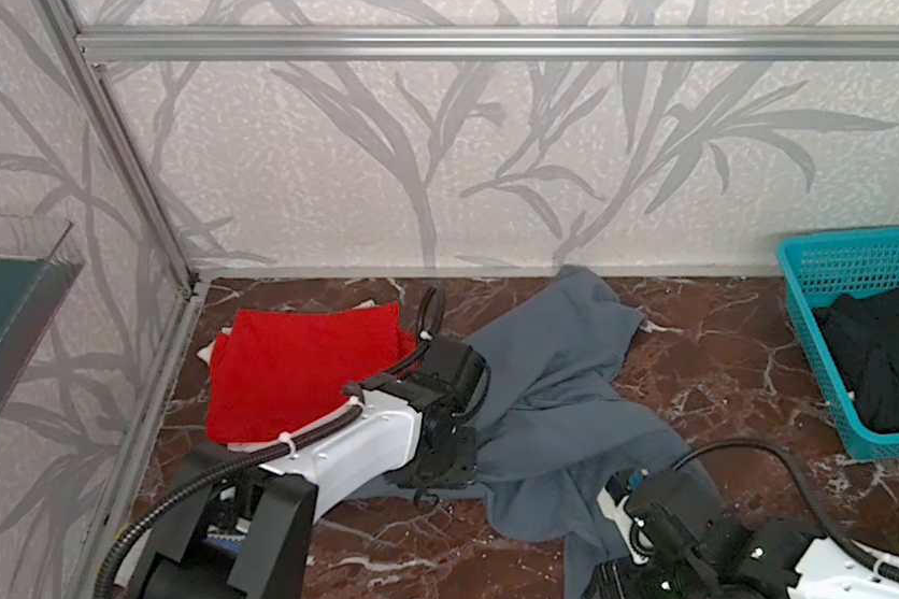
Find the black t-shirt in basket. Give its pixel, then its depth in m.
(898, 373), 1.051 m
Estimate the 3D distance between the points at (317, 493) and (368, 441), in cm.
10.9
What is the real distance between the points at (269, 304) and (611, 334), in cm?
52.2
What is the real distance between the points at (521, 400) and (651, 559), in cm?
37.0
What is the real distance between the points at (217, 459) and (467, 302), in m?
0.708
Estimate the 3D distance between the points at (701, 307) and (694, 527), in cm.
60.6
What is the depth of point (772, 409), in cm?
108.2
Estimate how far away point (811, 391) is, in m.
1.103
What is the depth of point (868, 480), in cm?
101.2
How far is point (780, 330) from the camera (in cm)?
118.5
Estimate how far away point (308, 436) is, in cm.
59.0
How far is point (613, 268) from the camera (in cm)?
128.1
